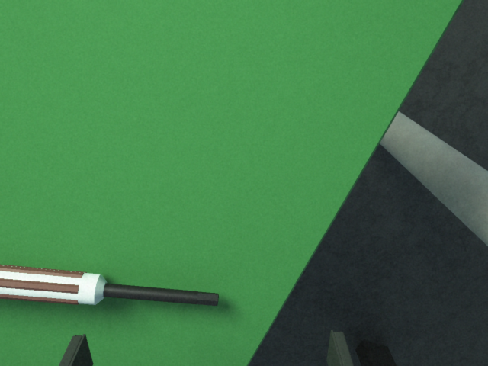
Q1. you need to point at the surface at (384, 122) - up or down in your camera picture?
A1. Up, in the image.

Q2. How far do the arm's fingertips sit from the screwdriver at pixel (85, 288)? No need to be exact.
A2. Around 73 millimeters, I'd say.

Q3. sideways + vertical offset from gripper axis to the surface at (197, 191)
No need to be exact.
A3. 8 millimeters to the left and 29 millimeters up, then it's aligned.

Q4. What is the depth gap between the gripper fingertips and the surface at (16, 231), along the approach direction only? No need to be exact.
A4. Around 53 millimeters to go.

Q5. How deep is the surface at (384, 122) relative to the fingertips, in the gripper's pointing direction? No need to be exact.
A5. Approximately 59 millimeters.

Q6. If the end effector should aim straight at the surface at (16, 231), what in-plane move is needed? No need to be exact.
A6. The move is 88 millimeters to the left and 12 millimeters up.

